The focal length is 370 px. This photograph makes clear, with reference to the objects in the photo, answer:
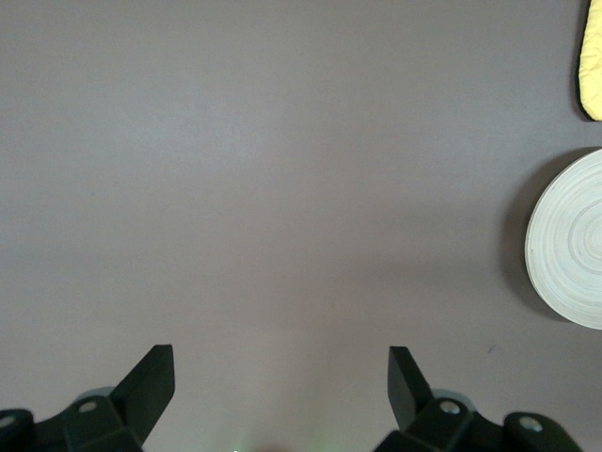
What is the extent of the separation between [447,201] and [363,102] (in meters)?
0.217

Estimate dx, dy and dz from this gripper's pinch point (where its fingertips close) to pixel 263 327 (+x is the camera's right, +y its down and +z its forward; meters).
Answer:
(-0.062, 0.113, 0.494)

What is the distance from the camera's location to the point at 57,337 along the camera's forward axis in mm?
674

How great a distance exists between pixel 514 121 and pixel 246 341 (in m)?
0.592

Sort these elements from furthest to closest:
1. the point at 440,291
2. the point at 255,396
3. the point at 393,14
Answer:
1. the point at 255,396
2. the point at 440,291
3. the point at 393,14

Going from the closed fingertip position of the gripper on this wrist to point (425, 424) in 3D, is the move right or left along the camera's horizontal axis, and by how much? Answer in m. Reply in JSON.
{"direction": "right", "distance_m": 0.043}

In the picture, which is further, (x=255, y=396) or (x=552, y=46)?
(x=255, y=396)

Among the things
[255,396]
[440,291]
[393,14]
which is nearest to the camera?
[393,14]

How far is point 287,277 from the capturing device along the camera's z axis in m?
0.641

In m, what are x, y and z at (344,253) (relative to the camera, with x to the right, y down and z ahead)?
(0.070, 0.041, 0.631)

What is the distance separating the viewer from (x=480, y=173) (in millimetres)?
604

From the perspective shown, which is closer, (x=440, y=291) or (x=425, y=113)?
(x=425, y=113)

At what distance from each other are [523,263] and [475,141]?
228 mm

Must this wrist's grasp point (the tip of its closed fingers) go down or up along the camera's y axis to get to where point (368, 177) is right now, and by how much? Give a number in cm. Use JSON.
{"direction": "up", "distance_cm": 15.0}

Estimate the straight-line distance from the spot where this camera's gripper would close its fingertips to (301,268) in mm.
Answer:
473

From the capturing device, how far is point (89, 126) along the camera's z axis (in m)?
0.607

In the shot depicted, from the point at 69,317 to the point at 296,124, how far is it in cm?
54.2

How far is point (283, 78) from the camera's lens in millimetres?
586

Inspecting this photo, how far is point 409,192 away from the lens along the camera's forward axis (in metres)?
0.611

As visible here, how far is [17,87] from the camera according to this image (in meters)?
0.600

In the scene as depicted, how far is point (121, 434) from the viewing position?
0.086 metres

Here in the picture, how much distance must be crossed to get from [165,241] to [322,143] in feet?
1.049

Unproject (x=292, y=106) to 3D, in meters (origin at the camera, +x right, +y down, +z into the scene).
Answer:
(-0.019, -0.200, 0.592)

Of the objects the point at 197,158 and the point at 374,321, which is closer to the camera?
the point at 197,158

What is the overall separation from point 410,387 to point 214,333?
1.955 feet

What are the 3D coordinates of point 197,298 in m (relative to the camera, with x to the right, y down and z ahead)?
(-0.192, 0.122, 0.653)

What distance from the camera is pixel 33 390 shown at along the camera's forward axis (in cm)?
69.3
